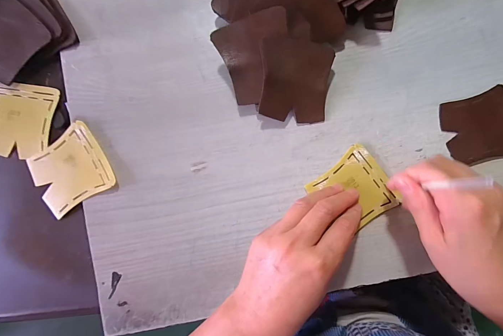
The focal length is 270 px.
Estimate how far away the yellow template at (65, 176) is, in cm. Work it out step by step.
Edge pixels: (35, 186), (100, 146)
Actual size: about 8.0 cm
Size in pixels = sqrt((100 - 35)^2 + (186 - 146)^2) = 76 px
Distance = focal length * actual size / size in pixels = 270 * 8.0 / 76 = 28.4 cm
